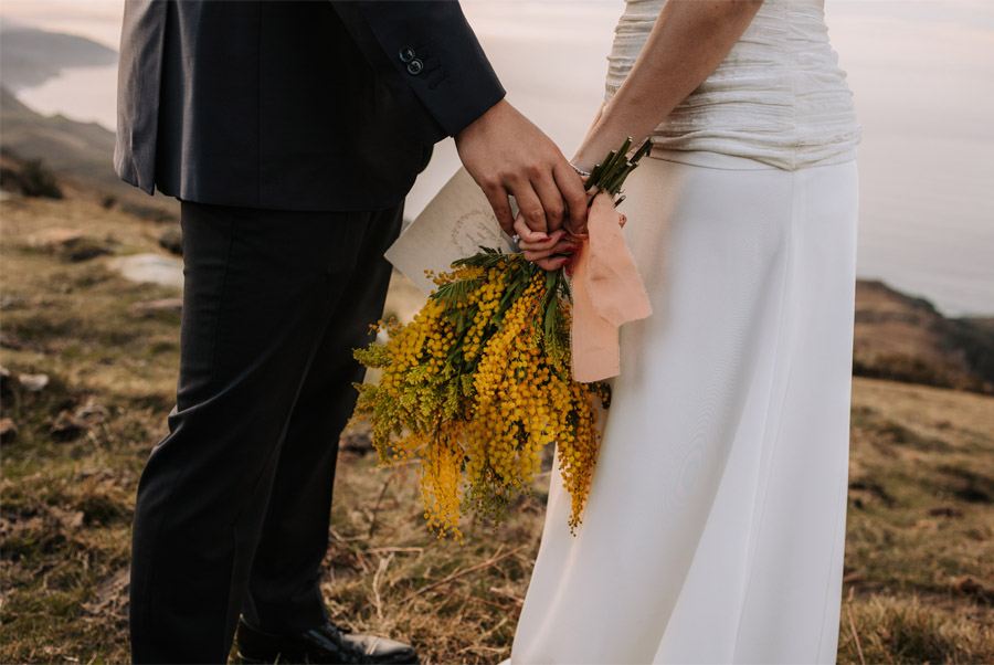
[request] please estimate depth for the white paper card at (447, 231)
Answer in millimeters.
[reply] I'd estimate 1699 millimeters.
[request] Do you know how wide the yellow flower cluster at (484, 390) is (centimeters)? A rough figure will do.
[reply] 33 centimeters or so.
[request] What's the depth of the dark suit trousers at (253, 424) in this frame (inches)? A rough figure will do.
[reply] It's 66 inches away.
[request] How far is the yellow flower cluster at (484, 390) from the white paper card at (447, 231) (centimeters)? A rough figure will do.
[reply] About 24 centimeters.
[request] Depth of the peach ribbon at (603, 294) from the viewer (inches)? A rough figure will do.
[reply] Looks like 62 inches.
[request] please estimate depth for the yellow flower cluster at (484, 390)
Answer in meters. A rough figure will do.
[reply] 1.60 meters.
